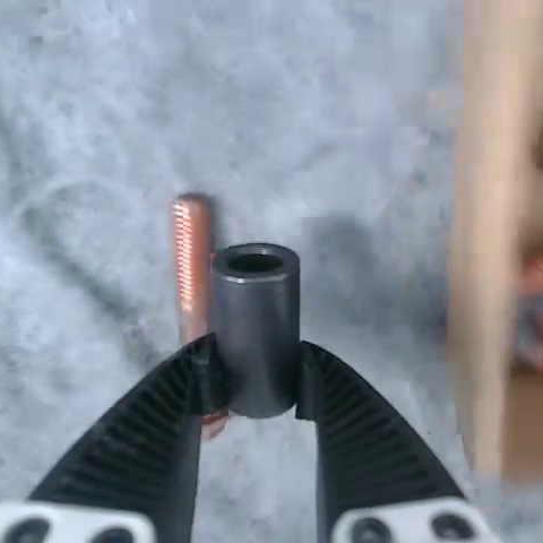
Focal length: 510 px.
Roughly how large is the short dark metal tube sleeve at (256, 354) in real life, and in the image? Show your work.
Real size ≈ 3.9 cm
Opposite edges: (255, 243), (257, 417)
Size in pixels = √((257 − 255)² + (417 − 243)²) = 174 px
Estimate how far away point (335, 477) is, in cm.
8.5
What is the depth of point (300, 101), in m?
0.124
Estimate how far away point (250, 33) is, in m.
0.117
